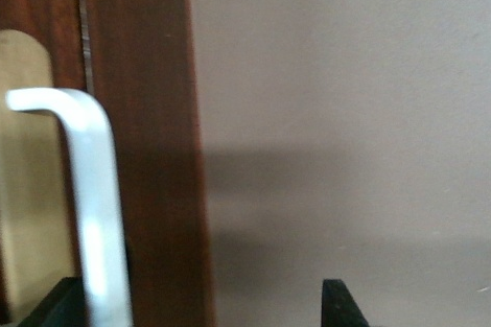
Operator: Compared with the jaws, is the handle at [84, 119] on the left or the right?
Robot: Left, judging by the image.
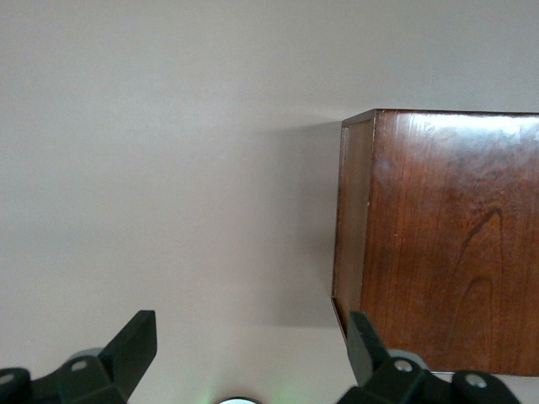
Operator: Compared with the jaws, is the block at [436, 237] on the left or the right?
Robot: Right, judging by the image.
